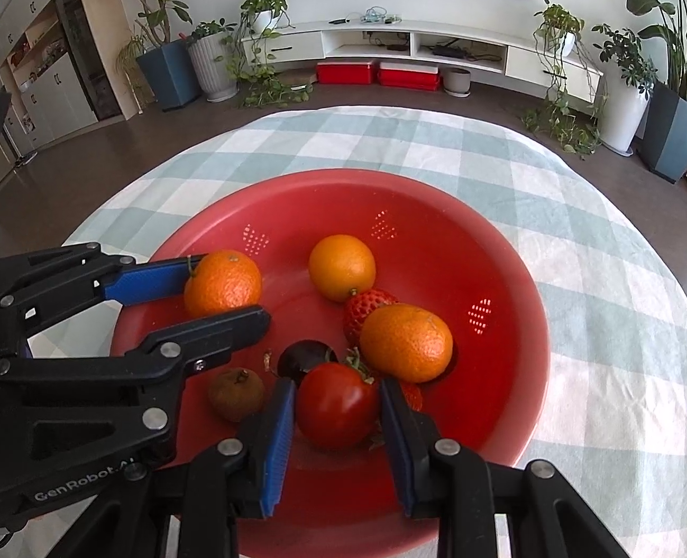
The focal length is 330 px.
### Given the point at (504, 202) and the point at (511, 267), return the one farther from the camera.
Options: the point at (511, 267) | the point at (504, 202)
the point at (504, 202)

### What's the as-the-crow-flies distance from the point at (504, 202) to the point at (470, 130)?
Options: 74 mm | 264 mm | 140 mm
140 mm

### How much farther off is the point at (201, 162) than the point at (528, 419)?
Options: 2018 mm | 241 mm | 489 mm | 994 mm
241 mm

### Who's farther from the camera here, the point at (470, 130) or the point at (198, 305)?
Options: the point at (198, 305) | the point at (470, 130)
the point at (470, 130)

